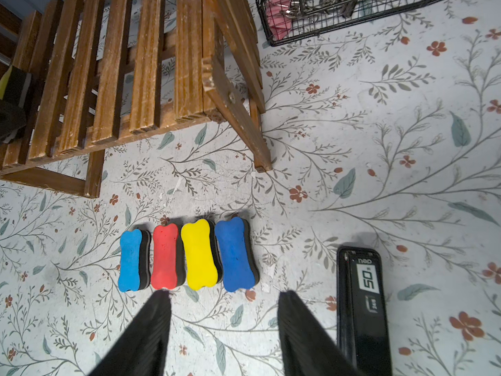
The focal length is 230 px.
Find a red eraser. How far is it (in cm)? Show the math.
Pixel: (168, 273)
Endpoints: (153, 256), (183, 256)
Span in pixels = 183 - 153 = 30 px
True span ≈ 3.8 cm
Distance from the camera = focal length · true span / span in pixels = 230 · 3.8 / 30 = 29.1 cm
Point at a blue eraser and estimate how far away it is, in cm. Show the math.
Pixel: (239, 275)
Endpoints: (221, 256), (251, 251)
Span in pixels = √((251 - 221)² + (256 - 251)²) = 30 px
True span ≈ 3.4 cm
Distance from the camera = focal length · true span / span in pixels = 230 · 3.4 / 30 = 26.1 cm
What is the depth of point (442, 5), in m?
0.264
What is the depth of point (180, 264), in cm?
28.1
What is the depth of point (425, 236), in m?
0.214
